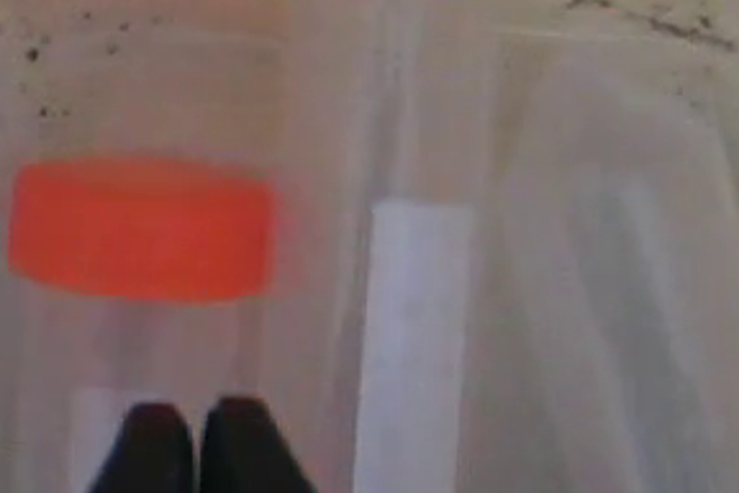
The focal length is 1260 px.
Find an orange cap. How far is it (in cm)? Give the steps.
Position in the image: (147, 229)
Edges: (8, 221), (275, 235)
Size in the image = √((275 − 8)² + (235 − 221)²) = 267 px
Real size ≈ 3.5 cm
Depth = focal length × real size ÷ size in the image = 1260 × 3.5 ÷ 267 = 16.5 cm
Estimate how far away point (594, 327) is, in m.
0.17
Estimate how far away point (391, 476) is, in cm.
17.8
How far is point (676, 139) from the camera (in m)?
0.17
